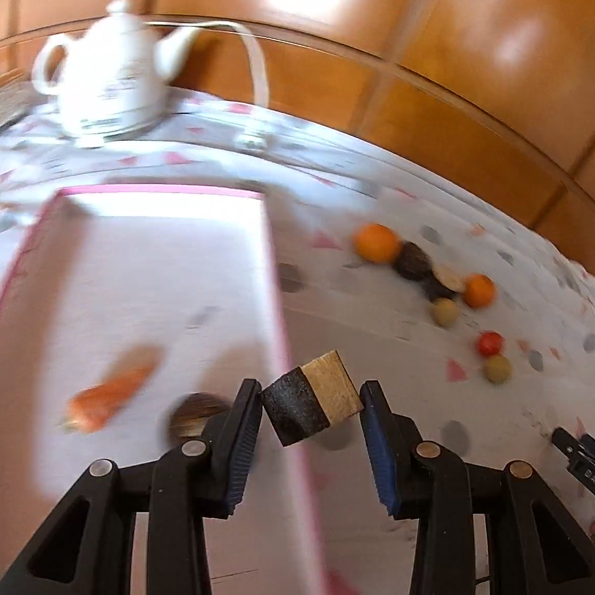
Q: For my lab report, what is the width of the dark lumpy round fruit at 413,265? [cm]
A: 3.6
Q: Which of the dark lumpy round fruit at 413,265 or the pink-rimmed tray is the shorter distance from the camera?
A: pink-rimmed tray
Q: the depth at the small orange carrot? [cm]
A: 12.8
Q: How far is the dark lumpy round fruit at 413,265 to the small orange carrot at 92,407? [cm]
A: 28.6
